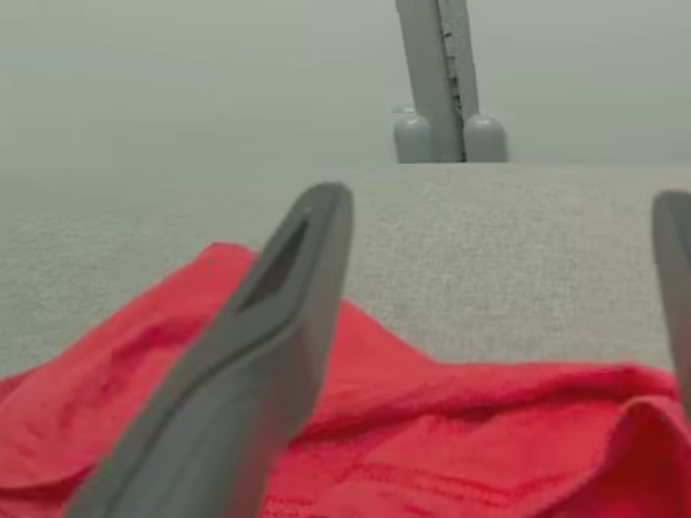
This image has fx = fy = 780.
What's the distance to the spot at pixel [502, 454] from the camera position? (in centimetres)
The depth is 21.5 centimetres.
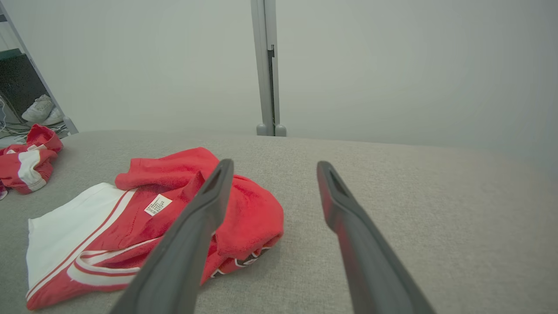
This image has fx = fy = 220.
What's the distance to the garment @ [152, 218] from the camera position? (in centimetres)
The depth is 23.1 centimetres.
